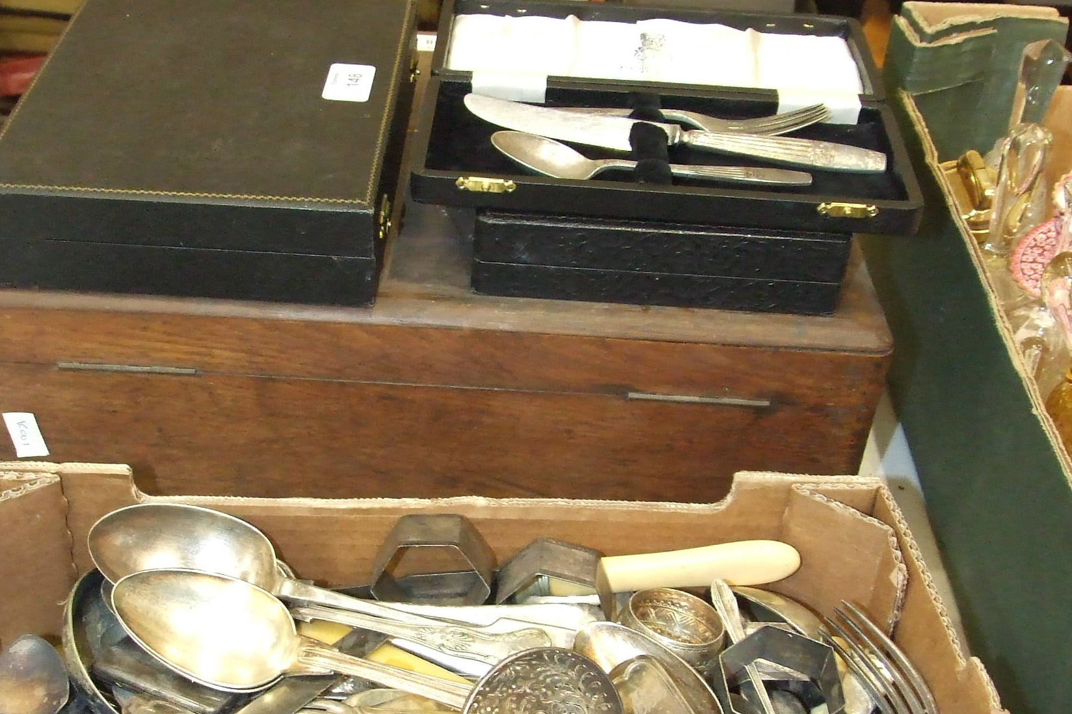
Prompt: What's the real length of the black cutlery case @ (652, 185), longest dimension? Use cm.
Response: around 21.4 centimeters

